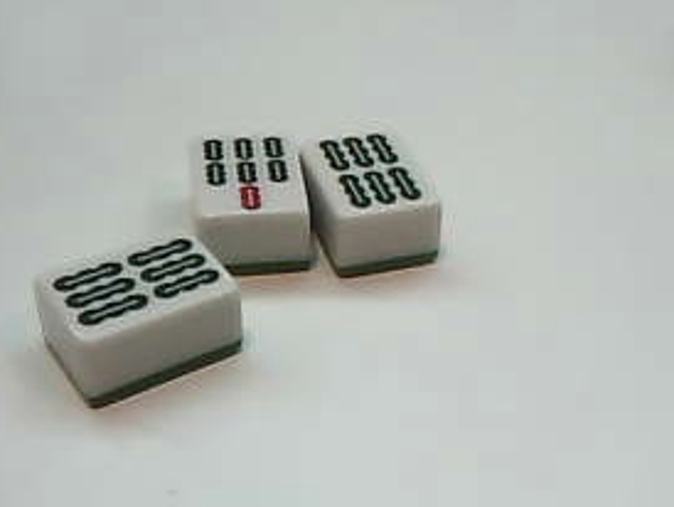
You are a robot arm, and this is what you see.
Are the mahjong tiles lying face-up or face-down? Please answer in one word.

Face-up

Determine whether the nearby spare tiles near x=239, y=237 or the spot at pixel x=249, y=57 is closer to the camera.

the nearby spare tiles near x=239, y=237

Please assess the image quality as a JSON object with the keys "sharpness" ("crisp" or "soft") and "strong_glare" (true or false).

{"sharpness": "soft", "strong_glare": false}

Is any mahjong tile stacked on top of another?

No, none is stacked.

